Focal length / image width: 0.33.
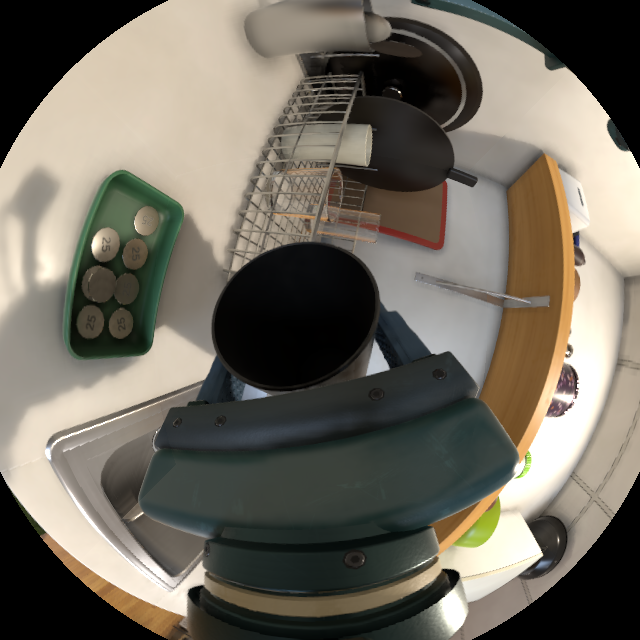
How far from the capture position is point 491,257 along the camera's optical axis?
1.492 feet

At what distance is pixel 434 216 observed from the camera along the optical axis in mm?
478

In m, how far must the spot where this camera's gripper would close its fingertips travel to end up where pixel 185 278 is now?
0.131

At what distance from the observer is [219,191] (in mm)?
181

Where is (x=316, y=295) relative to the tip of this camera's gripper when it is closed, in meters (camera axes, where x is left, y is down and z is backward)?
(-0.008, -0.021, -0.010)

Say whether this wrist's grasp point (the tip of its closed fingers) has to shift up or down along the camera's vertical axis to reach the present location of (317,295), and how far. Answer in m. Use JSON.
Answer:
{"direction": "up", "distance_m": 0.021}

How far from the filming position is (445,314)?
49.8 centimetres

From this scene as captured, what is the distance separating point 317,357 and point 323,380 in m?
0.168

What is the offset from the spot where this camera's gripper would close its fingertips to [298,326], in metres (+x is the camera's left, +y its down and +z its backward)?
(0.009, 0.004, -0.042)

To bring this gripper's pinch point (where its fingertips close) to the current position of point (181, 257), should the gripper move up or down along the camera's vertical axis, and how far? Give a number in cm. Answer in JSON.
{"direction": "up", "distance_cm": 6.1}

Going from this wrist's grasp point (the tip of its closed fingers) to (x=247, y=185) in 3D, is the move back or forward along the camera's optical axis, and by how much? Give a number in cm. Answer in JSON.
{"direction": "forward", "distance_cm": 6.6}

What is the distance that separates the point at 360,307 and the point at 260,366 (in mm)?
81

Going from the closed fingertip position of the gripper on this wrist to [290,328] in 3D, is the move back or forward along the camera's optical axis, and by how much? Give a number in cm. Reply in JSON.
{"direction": "forward", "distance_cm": 3.7}

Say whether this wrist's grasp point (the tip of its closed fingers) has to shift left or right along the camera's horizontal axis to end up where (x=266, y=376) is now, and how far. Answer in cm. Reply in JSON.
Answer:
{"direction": "left", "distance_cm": 2.9}

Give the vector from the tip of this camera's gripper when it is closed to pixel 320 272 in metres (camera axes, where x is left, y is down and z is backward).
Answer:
(-0.011, -0.034, 0.013)

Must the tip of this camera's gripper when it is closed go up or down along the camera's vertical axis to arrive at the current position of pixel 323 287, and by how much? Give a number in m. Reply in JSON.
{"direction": "up", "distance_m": 0.025}

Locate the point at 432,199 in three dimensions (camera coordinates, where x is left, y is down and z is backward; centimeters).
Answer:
(-31.5, -33.8, -47.4)

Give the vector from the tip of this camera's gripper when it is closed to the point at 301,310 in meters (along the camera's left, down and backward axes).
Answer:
(0.005, -0.010, -0.025)

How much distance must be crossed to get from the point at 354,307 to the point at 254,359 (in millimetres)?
78

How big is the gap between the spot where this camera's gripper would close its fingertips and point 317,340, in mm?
78
